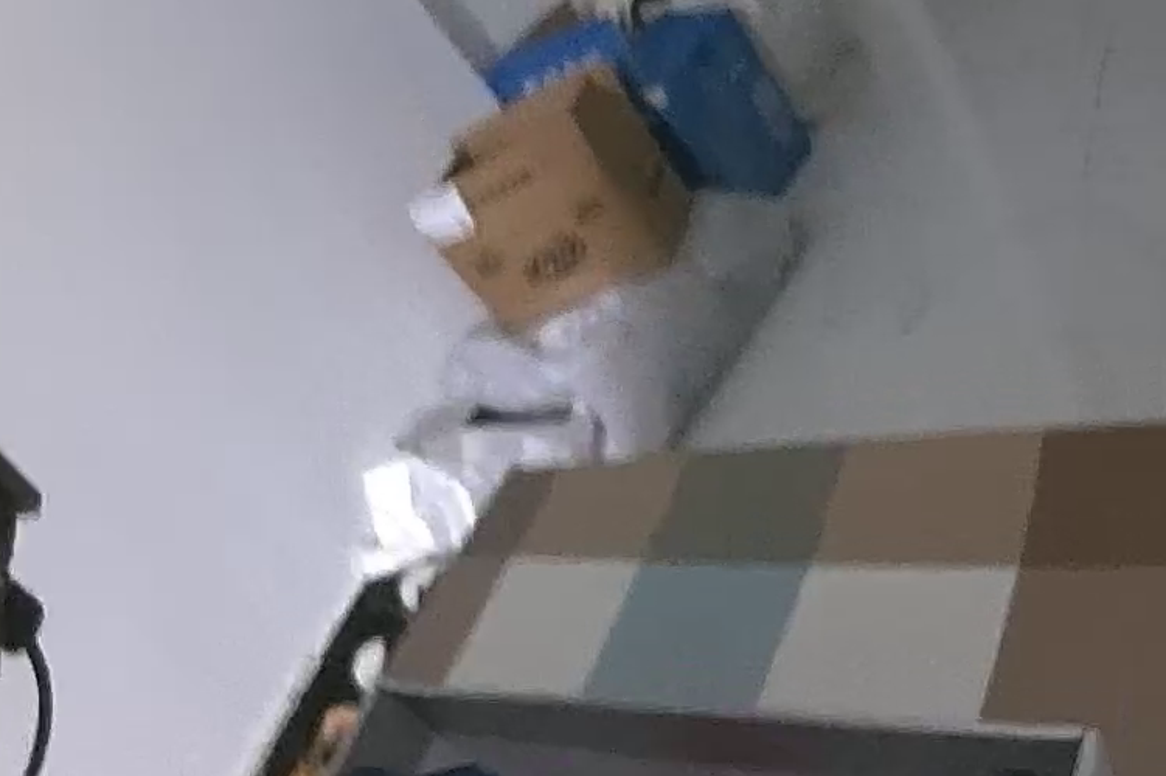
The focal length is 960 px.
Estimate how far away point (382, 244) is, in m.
1.120
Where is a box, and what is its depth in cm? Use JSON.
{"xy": [556, 204], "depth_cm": 104.1}
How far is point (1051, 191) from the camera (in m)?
1.022
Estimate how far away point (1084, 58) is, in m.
1.176
